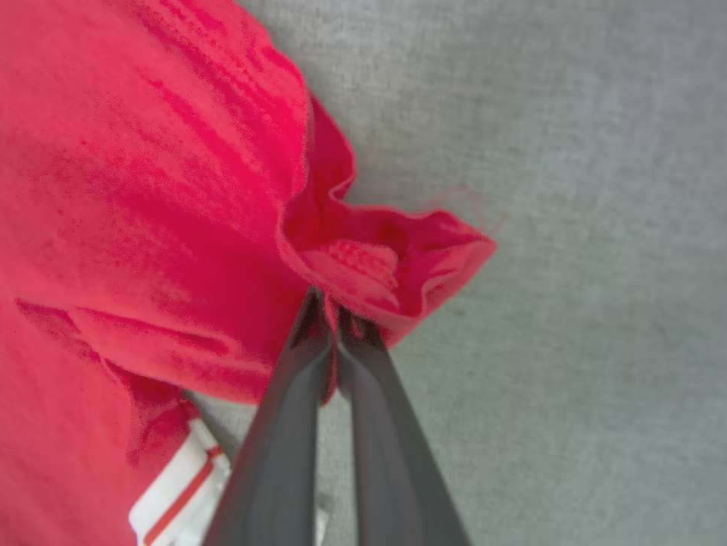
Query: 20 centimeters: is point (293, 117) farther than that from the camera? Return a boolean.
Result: False
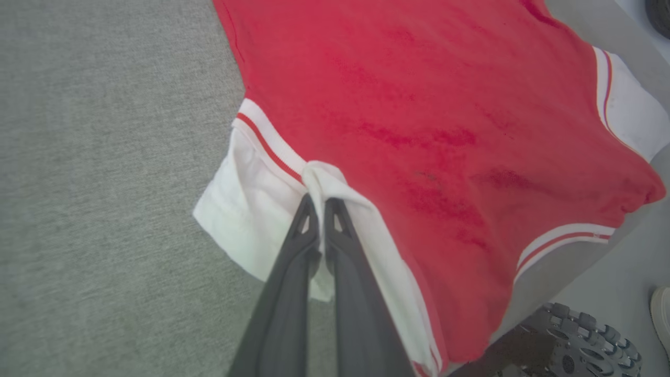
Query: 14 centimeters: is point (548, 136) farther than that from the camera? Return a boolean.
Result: True
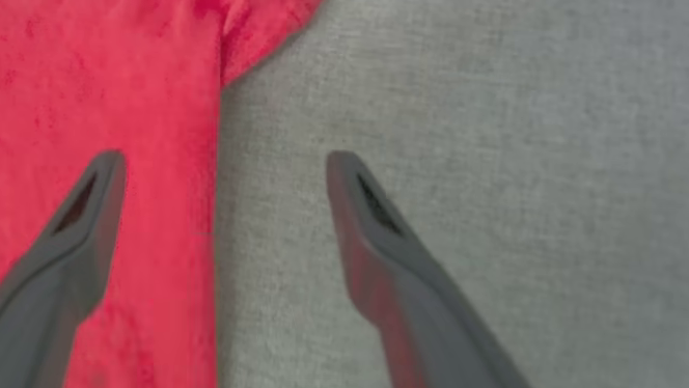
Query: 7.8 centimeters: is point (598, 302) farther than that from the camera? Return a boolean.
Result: True
